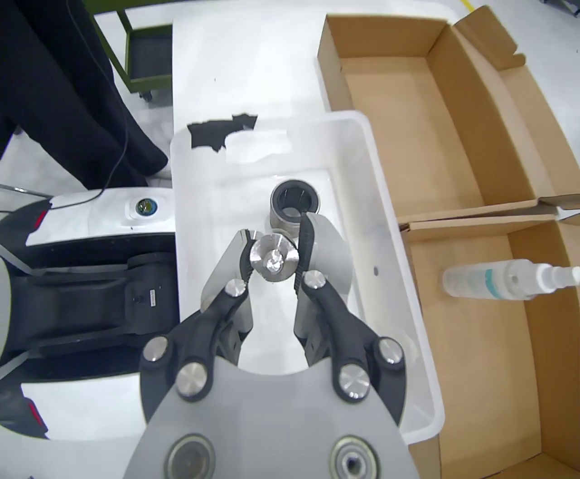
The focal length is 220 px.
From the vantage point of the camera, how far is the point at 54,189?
3.001 ft

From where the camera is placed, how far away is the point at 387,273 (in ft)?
0.67

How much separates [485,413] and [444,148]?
1.191 ft

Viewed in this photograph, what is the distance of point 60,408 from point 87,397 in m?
0.06

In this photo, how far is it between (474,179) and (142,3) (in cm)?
104.2

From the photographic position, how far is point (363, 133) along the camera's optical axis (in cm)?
21.2

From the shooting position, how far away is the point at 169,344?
7.1 centimetres

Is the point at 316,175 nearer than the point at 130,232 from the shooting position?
Yes

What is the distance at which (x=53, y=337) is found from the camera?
47.0 cm

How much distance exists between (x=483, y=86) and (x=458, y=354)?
0.36m

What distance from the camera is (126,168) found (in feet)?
2.17

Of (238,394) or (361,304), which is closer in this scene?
(238,394)

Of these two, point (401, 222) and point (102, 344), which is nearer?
point (401, 222)

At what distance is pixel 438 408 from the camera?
6.14 inches

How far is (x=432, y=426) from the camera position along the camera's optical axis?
15.4 cm

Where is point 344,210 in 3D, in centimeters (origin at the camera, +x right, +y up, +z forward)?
(8.6, 3.0, 28.5)

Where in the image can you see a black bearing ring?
(294,204)

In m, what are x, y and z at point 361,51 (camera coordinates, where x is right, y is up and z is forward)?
(0.140, 0.304, 0.342)
